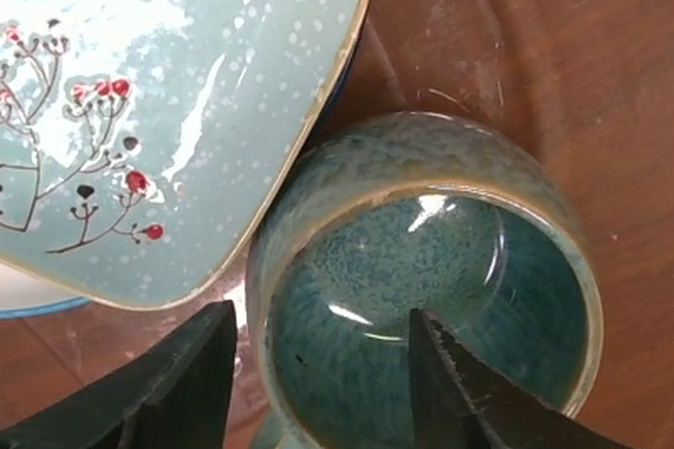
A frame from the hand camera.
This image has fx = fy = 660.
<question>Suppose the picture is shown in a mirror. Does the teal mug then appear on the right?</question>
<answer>no</answer>
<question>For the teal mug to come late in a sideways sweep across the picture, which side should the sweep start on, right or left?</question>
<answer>left</answer>
